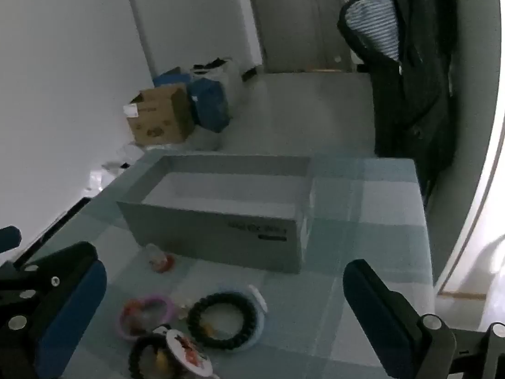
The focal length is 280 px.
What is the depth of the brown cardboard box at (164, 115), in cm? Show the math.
True size ≈ 29.2 cm
Opposite edges: (128, 124), (190, 110)
Size in pixels = √((190 - 128)² + (124 - 110)²) = 64 px
Depth = focal length · true size / size in pixels = 280 · 29.2 / 64 = 127.8 cm
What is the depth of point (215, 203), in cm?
33.4
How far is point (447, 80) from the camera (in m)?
0.35
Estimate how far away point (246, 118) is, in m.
1.67
